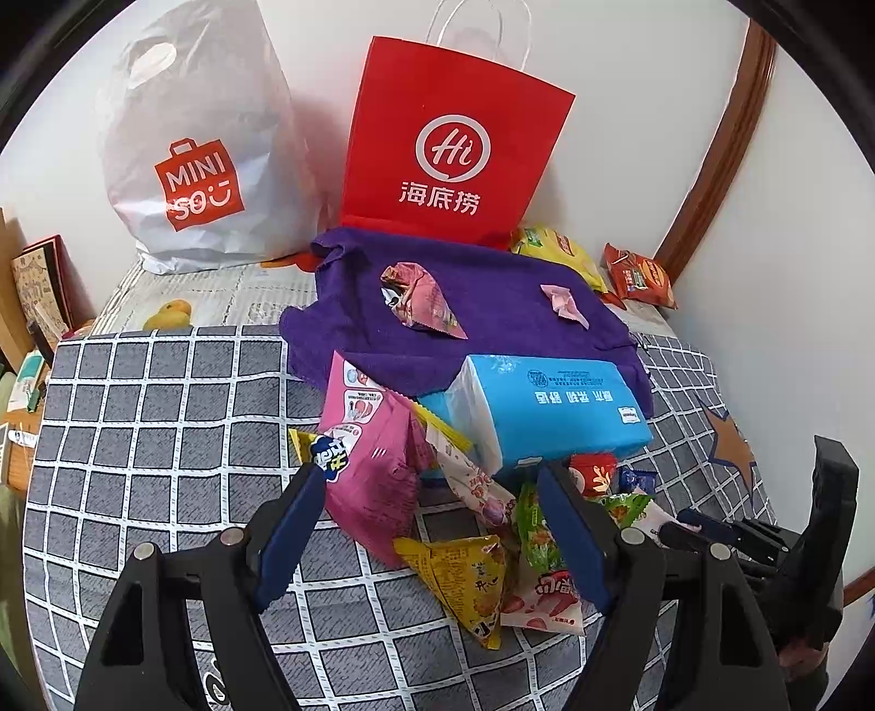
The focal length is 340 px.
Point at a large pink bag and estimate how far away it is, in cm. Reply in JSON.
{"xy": [372, 465], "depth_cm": 16.8}
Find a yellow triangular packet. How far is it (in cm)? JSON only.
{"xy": [465, 575], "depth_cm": 15.2}
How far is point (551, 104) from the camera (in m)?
0.260
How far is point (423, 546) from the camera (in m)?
0.171
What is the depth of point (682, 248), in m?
0.563
